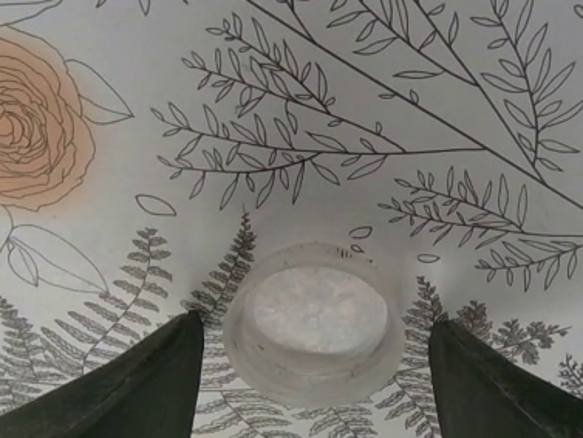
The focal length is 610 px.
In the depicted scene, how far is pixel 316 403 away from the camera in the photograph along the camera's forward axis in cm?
15.8

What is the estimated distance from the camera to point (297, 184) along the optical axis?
13.3cm

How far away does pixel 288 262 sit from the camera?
14.1 centimetres

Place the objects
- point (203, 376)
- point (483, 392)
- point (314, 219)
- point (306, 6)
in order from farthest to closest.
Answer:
1. point (203, 376)
2. point (314, 219)
3. point (306, 6)
4. point (483, 392)

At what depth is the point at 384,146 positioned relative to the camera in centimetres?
12.7

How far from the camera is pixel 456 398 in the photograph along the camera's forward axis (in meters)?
0.115

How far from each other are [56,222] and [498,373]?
0.101 m

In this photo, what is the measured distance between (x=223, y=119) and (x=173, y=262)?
0.123 ft

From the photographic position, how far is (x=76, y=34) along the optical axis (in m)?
0.122

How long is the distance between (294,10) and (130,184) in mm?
52

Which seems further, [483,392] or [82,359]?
[82,359]

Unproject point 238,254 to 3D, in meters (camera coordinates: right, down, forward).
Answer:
(-0.012, 0.008, 0.142)

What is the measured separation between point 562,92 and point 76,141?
101mm

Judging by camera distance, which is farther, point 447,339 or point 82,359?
point 82,359

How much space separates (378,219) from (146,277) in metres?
0.057

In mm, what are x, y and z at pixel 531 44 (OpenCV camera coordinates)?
(46, -33, 116)

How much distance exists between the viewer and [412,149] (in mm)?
127

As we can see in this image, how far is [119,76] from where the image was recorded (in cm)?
12.5

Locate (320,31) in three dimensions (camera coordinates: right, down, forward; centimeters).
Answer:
(0.6, -3.6, 11.8)

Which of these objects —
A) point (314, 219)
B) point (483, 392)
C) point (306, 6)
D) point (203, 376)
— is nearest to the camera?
point (483, 392)

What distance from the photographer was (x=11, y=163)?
136 mm

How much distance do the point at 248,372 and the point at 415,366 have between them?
4.3 centimetres

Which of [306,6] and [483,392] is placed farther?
[306,6]
